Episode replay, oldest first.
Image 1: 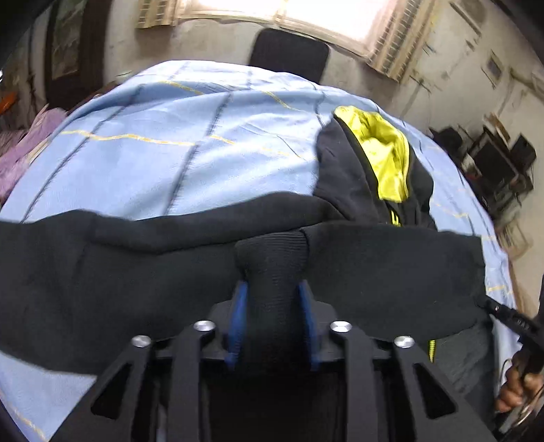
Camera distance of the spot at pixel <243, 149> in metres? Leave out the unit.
0.223
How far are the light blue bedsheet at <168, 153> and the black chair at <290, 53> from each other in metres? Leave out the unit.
1.154
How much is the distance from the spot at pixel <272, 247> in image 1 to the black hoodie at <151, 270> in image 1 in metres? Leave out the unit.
0.079
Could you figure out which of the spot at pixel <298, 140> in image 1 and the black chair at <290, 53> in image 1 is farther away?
black chair at <290, 53> in image 1
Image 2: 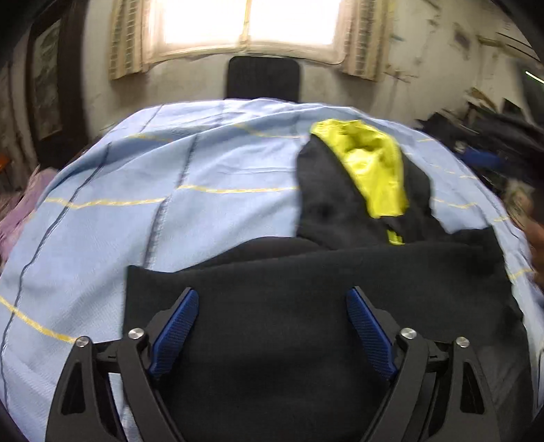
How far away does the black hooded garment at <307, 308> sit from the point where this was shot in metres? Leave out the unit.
0.114
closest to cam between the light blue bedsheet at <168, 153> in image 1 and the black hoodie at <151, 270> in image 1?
black hoodie
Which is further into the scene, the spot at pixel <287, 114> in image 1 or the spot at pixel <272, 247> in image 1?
spot at pixel <287, 114> in image 1
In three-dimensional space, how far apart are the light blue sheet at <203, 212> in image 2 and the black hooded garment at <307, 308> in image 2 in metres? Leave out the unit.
0.135
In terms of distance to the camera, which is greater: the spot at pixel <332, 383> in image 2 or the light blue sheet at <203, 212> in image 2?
light blue sheet at <203, 212> in image 2
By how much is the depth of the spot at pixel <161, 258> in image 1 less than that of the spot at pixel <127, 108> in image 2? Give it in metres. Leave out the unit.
0.885
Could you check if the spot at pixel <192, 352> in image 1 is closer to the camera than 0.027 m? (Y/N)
N
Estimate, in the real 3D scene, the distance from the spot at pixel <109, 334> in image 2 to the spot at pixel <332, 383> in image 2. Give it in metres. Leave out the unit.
0.154
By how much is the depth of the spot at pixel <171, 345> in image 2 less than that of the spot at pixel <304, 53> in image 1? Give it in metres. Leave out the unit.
0.845
